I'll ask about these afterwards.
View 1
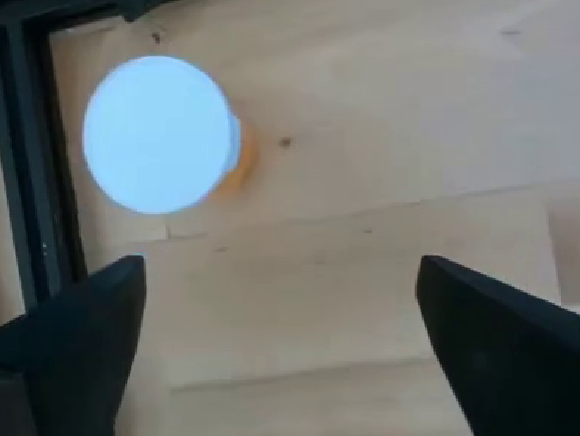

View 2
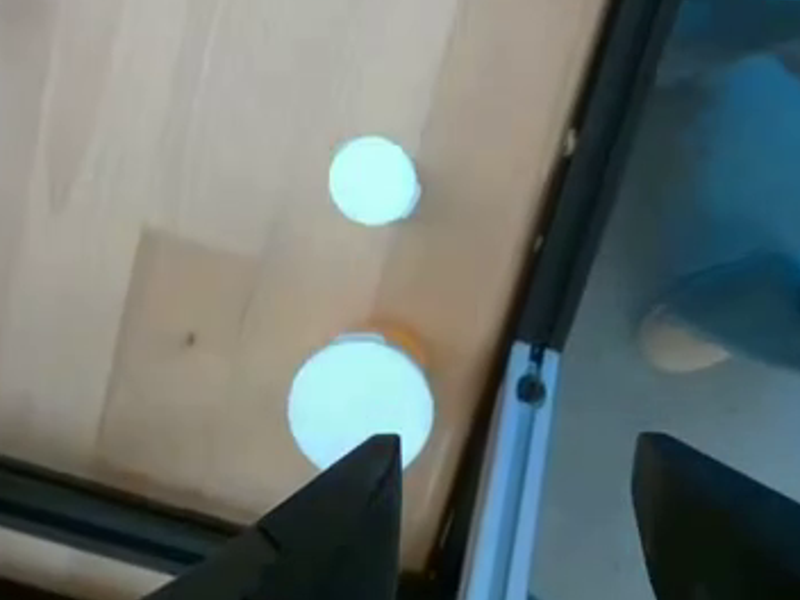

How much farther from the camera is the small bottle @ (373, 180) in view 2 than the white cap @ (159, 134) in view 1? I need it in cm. 8.6
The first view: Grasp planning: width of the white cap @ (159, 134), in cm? 4.5
